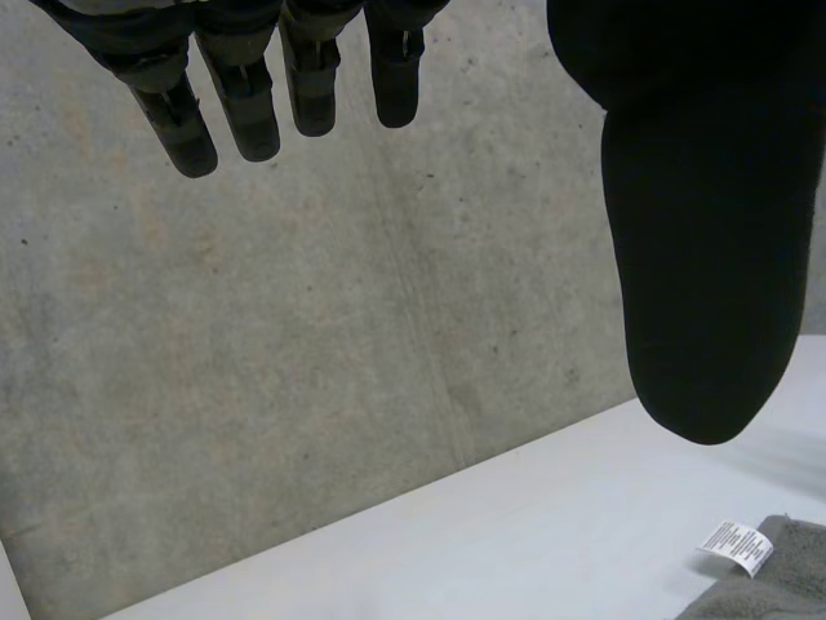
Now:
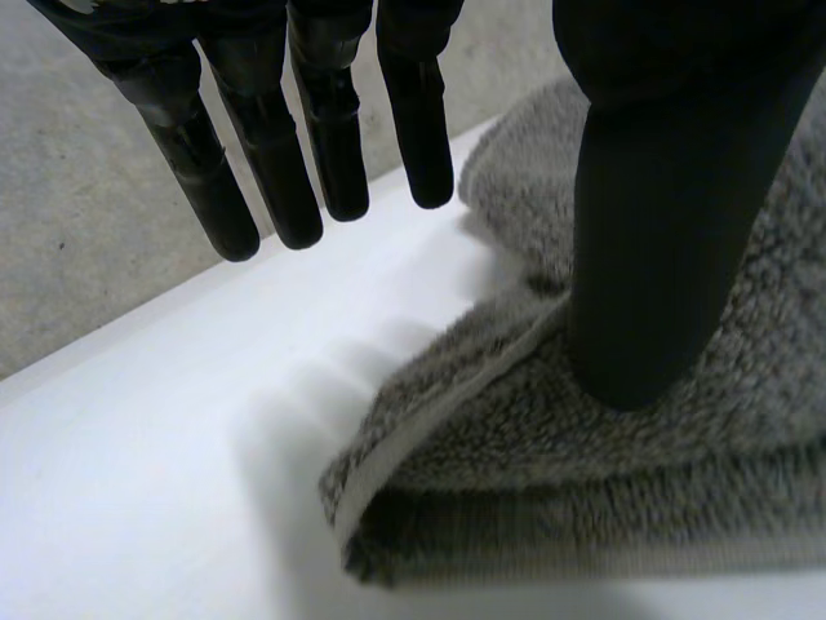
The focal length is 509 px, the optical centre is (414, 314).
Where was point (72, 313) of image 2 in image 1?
[298, 513]
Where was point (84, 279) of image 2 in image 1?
[314, 486]
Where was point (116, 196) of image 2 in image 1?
[355, 421]
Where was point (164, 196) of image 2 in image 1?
[390, 425]
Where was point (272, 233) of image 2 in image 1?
[468, 464]
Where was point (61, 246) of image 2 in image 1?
[305, 456]
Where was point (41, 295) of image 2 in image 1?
[281, 495]
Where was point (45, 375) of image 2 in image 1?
[273, 576]
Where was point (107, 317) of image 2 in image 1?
[322, 521]
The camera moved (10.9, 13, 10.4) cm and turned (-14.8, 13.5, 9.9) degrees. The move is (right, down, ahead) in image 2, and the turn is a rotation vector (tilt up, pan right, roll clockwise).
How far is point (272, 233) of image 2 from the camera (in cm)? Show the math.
Match in image 1: (468, 464)
Lens distortion: small
Corrected for the turn = (468, 464) rotated by (14.8, -13.5, -9.9) degrees = (361, 328)
Parallax in y = 328 - 233 = 95 px
Pixels from centre = 328 - 314 = 14 px
Depth = (focal length × move down - pixels from centre × move ahead) / parallax = (509 × 13 - 14 × 10.4) / 95 = (6617 - 145.6) / 95 = 6471.4 / 95 = 68.1 cm
